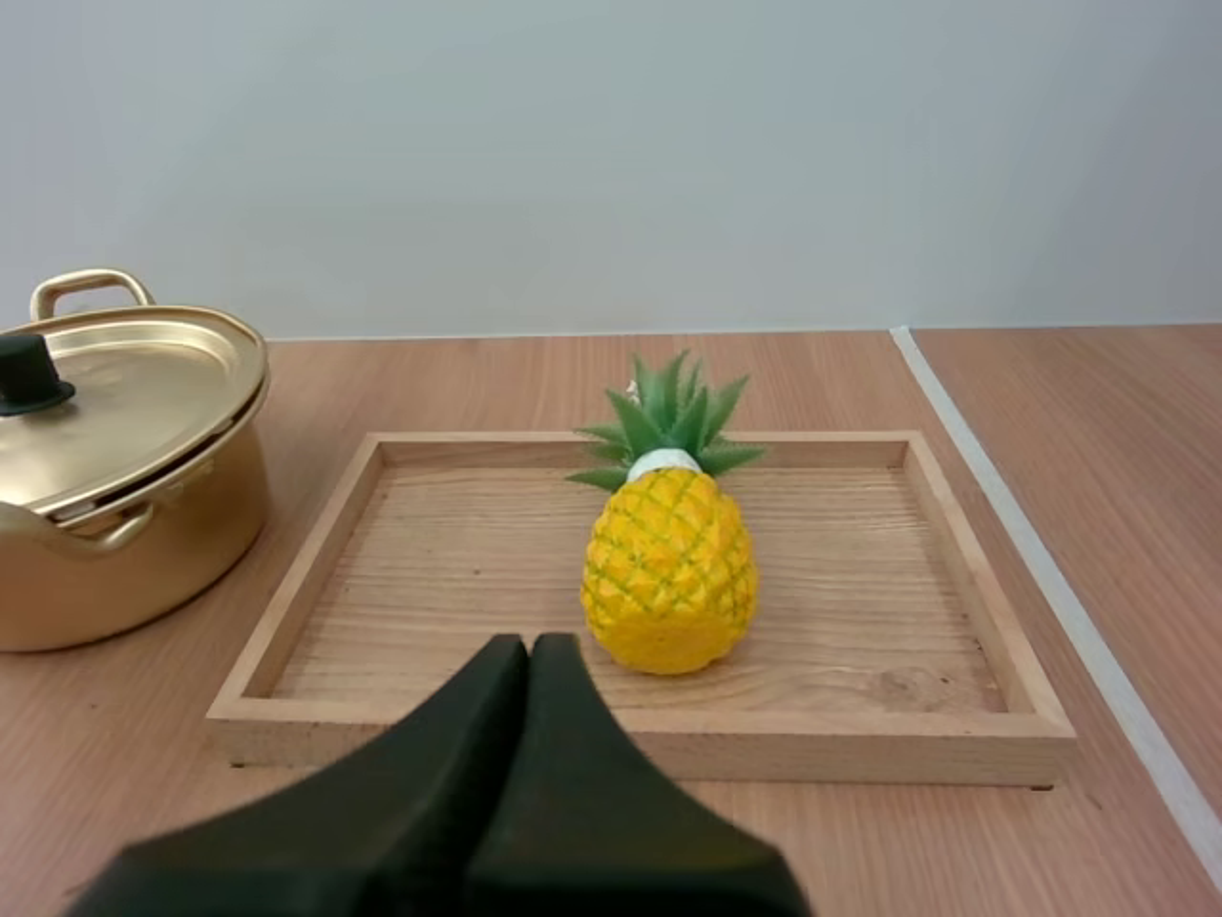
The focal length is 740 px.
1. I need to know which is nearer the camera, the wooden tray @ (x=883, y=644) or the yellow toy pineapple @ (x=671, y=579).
the yellow toy pineapple
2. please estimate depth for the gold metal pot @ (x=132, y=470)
247 mm
